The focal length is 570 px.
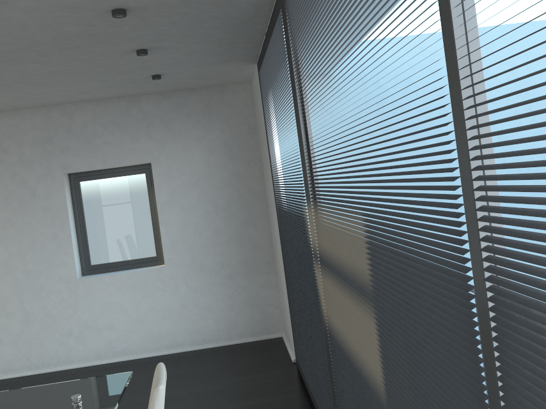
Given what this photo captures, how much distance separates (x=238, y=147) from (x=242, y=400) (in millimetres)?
2608

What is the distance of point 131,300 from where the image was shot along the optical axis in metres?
5.87

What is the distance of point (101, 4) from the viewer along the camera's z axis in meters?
2.98

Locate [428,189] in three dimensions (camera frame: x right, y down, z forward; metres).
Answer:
(0.35, -0.03, 1.27)

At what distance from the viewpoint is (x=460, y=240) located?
3.81 feet

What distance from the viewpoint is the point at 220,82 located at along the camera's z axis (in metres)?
5.70

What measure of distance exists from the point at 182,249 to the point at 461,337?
4890mm

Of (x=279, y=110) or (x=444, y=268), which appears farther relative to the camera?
(x=279, y=110)

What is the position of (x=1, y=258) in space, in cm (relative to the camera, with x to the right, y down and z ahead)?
(-276, 55, 574)

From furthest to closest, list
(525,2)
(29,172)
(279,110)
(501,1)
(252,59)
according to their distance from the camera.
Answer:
(29,172) > (252,59) > (279,110) > (501,1) > (525,2)

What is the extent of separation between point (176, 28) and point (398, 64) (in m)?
2.47

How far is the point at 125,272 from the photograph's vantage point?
5.88 m

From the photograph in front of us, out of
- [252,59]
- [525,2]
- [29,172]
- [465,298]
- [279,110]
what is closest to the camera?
[525,2]

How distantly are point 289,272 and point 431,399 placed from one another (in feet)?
10.3

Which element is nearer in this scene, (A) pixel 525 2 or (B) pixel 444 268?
(A) pixel 525 2

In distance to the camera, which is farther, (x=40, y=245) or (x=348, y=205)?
(x=40, y=245)

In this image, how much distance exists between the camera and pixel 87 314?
584 cm

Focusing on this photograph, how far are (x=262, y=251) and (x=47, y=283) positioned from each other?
87.8 inches

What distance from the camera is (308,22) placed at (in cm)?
245

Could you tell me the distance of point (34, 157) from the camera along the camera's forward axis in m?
5.73

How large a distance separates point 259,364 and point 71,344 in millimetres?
2042

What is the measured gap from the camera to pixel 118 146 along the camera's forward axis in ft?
19.1

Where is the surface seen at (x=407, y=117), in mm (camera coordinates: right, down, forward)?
(341, -221, 1439)
